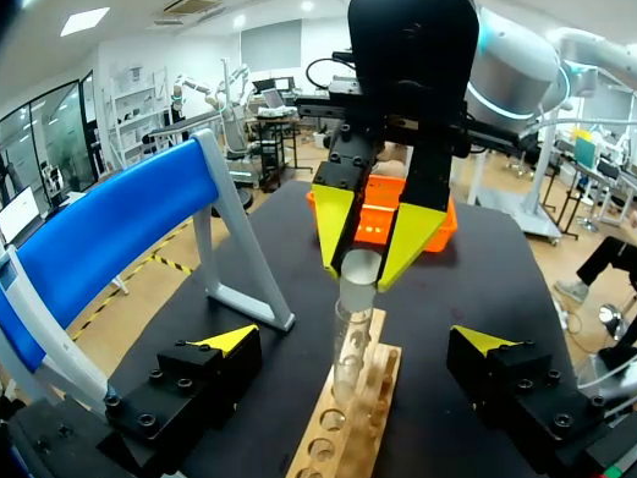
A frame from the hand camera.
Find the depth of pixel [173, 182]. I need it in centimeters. 21.0
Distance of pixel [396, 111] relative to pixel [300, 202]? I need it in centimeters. 54.6
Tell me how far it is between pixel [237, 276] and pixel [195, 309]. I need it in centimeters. 10.2
